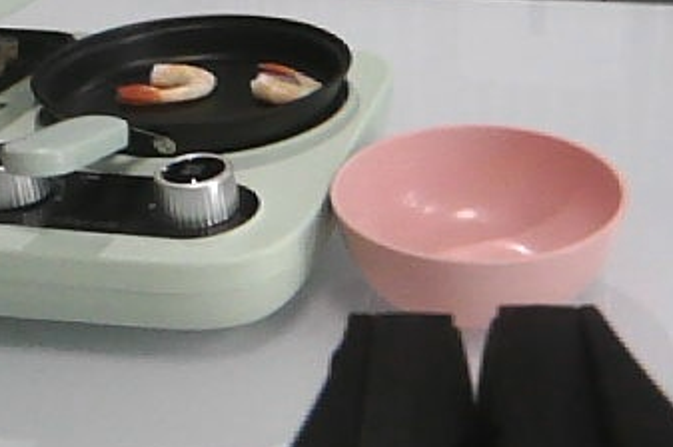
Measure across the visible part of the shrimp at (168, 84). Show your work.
Actual size ≈ 4.7 cm
Endpoints: (124, 84), (214, 84)
Size in the image = 214 - 124 = 90 px
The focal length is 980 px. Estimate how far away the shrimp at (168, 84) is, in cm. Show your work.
Distance from the camera = focal length * actual size / size in the image = 980 * 4.7 / 90 = 51.2 cm
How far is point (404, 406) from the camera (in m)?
0.09
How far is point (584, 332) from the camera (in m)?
0.11
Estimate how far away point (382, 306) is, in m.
0.45
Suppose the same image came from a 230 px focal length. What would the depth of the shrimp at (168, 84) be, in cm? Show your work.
Distance from the camera = focal length * actual size / size in the image = 230 * 4.7 / 90 = 12.0 cm
